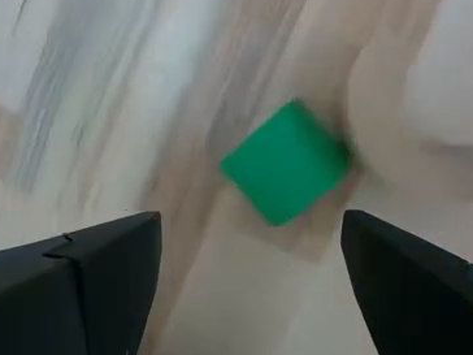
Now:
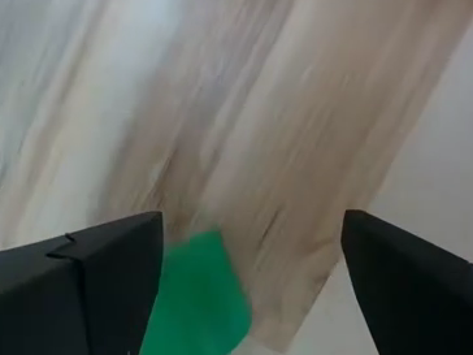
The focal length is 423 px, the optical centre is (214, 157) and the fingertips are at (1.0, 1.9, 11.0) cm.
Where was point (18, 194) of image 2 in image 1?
[95, 149]
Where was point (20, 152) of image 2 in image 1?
[96, 115]
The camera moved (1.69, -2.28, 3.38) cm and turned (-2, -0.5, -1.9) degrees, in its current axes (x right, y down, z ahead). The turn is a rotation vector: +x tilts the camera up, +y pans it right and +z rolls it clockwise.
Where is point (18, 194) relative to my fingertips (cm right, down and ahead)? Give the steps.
Match in image 1: (95, 149)
Lens distortion: small
Corrected for the turn = (95, 149) rotated by (2, 0.5, 1.9) degrees = (99, 130)
Parallax in x = 99 − 18 = 81 px
Pixels from centre = 99 − 214 = -115 px
Depth = (focal length × move right − pixels from centre × move ahead) / parallax = (423 × 1.69 − (-115) × 3.38) / 81 = (714.87 − (-388.7)) / 81 = 1103.57 / 81 = 13.6 cm
Right of the camera = (x − centre x) × depth / focal length = (18 − 214) × 13.6 / 423 = -6.3 cm
Down from the camera = (y − centre y) × depth / focal length = (194 − 157) × 13.6 / 423 = 1.2 cm
From the fingertips = (right, down, depth) − fingertips = (-6.3, 1.2, 13.6) − (1.0, 1.9, 11.0) = (-7.3, -0.7, 2.6) cm
Between the fingers? no
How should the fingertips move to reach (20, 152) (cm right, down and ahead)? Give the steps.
Match in image 1: (96, 115)
Lens distortion: small
Corrected for the turn = (96, 115) rotated by (2, 0.5, 1.9) degrees = (101, 96)
Parallax in x = 101 − 20 = 81 px
Pixels from centre = 101 − 214 = -113 px
Depth = (focal length × move right − pixels from centre × move ahead) / parallax = (423 × 1.69 − (-113) × 3.38) / 81 = (714.87 − (-381.94)) / 81 = 1096.81 / 81 = 13.5 cm
Right of the camera = (x − centre x) × depth / focal length = (20 − 214) × 13.5 / 423 = -6.2 cm
Down from the camera = (y − centre y) × depth / focal length = (152 − 157) × 13.5 / 423 = -0.2 cm
From the fingertips = (right, down, depth) − fingertips = (-6.2, -0.2, 13.5) − (1.0, 1.9, 11.0) = (-7.2, -2.1, 2.5) cm
Between the fingers? no
